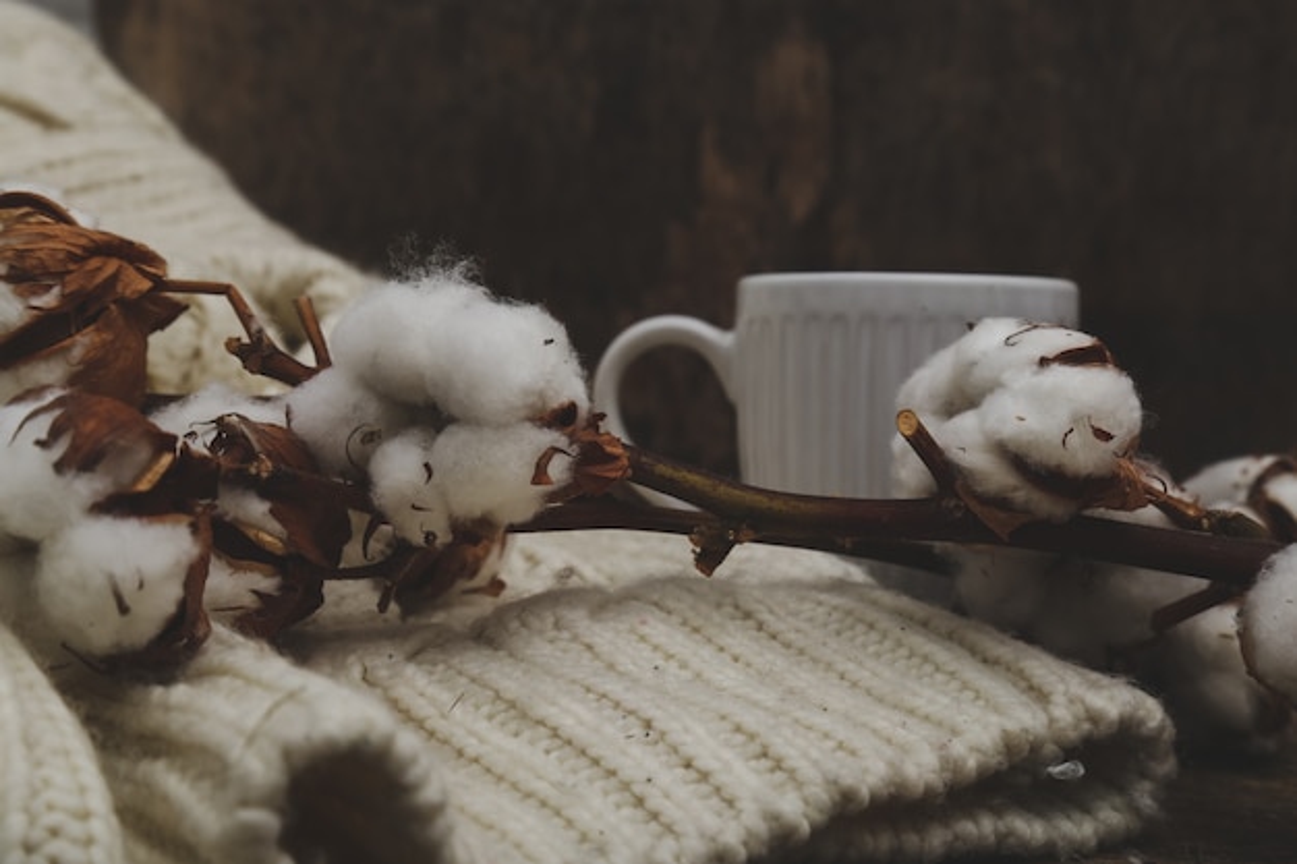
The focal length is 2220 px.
Q: Which is of larger size, the mug rim or the white ceramic mug? Tell me briefly.
A: Probably the white ceramic mug.
Q: Would the mug handle make it through a 3.1 in-wide passage?
A: yep
Q: Say which is more distant from the camera: the cotton branch at column 889, row 527 or the dried leaf at column 102, row 434. Tell me briefly.
A: That's the cotton branch.
Q: What's the camera depth reading for the white ceramic mug? Tell me briefly.
A: 21.2 in.
Q: Compare the depth of the cotton seed pod at column 458, row 353 and the mug rim. Which is farther? Tell me briefly.
A: The mug rim is the farther one.
